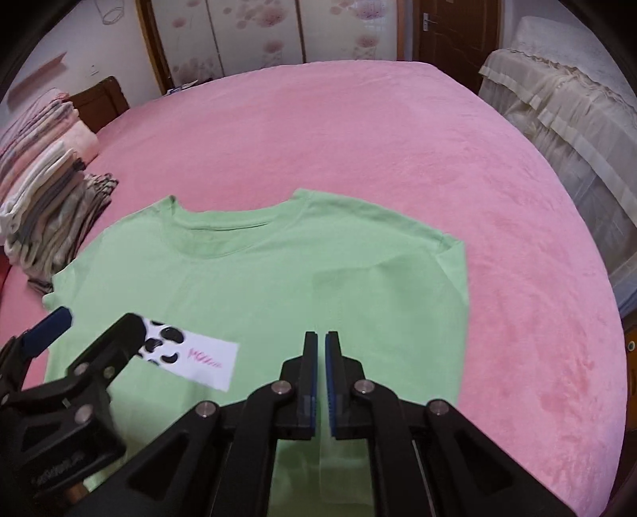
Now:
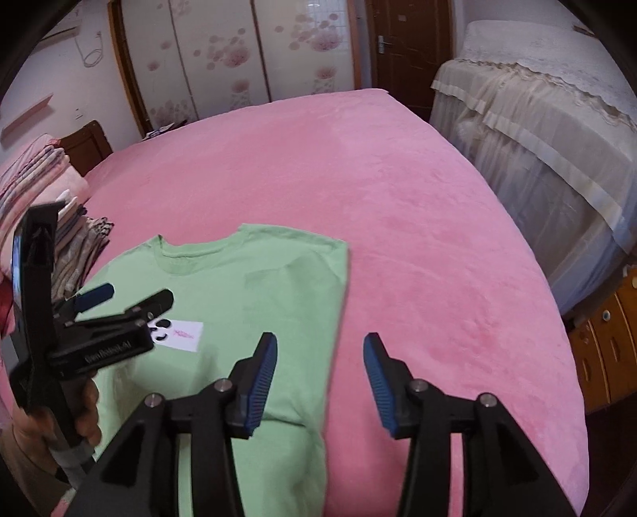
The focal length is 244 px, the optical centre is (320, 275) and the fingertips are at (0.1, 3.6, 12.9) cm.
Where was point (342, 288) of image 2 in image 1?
[465, 311]
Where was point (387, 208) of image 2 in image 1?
[488, 199]
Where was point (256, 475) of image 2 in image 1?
out of view
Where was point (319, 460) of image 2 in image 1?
out of view
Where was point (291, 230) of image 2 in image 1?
[377, 208]
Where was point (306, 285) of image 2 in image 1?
[417, 303]
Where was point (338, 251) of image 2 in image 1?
[453, 252]
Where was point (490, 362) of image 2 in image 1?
[582, 410]
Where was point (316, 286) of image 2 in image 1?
[434, 306]
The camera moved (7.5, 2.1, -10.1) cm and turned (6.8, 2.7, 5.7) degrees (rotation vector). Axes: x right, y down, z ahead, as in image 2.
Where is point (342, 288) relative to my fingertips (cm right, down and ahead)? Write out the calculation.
In image 1: (465, 311)
Lens distortion: too large to triangulate
Depth ≈ 25.6 cm
Right of the camera = (x - centre x) * depth / focal length = (342 - 320) * 25.6 / 244 = 2.3 cm
Down from the camera = (y - centre y) * depth / focal length = (288 - 275) * 25.6 / 244 = 1.4 cm
Offset = (right, down, depth) - fingertips = (2.3, 1.4, 25.6) - (0.1, 3.6, 12.9) = (2.2, -2.2, 12.7) cm
Between the fingers? no
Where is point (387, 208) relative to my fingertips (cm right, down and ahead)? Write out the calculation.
In image 1: (488, 199)
Lens distortion: too large to triangulate
Depth ≈ 33.9 cm
Right of the camera ≈ 9.9 cm
Down from the camera ≈ -9.8 cm
Offset = (right, down, depth) - fingertips = (9.9, -9.8, 33.9) - (0.1, 3.6, 12.9) = (9.8, -13.4, 21.0) cm
Between the fingers? no
